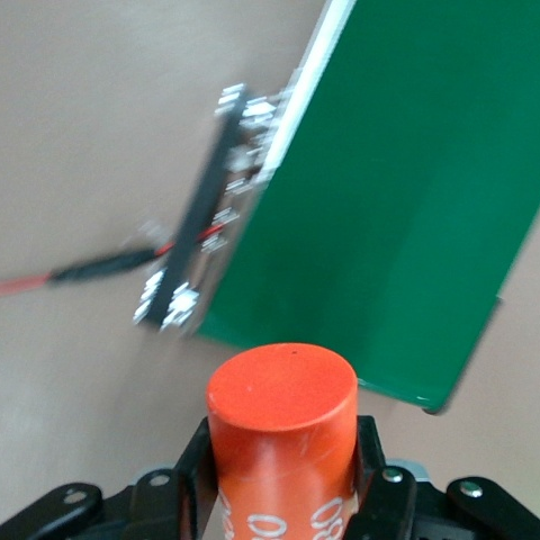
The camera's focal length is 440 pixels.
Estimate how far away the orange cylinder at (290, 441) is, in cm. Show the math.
Physical span ≈ 4.2 cm
Edge pixels: (212, 441), (354, 441)
Span in pixels = 354 - 212 = 142 px
Depth = focal length · physical span / span in pixels = 440 · 4.2 / 142 = 13.0 cm
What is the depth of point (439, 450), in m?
0.355
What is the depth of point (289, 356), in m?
0.149
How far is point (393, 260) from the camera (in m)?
0.224
